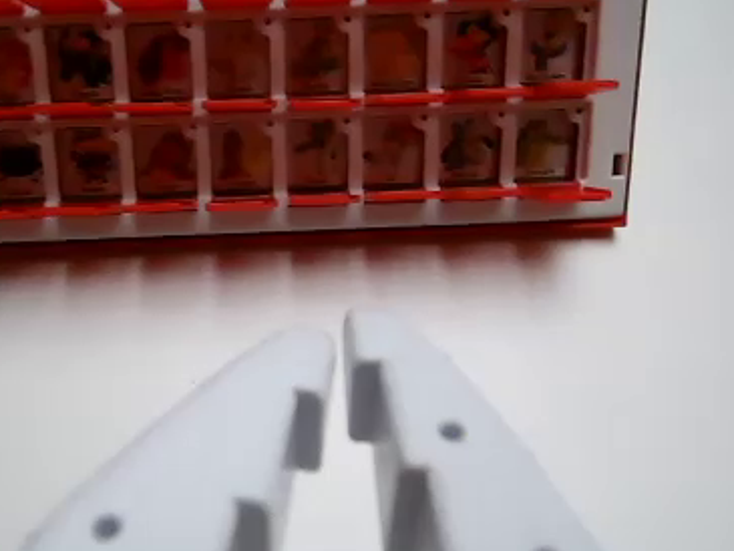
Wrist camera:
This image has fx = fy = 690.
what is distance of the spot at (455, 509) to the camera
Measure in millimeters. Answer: 70 millimeters
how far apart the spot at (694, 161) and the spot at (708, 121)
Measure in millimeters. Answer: 30 millimeters
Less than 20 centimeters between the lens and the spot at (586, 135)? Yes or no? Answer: no
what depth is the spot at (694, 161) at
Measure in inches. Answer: 13.6 inches
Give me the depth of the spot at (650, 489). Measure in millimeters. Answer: 259 millimeters
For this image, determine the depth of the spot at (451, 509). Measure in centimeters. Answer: 7.0 centimeters
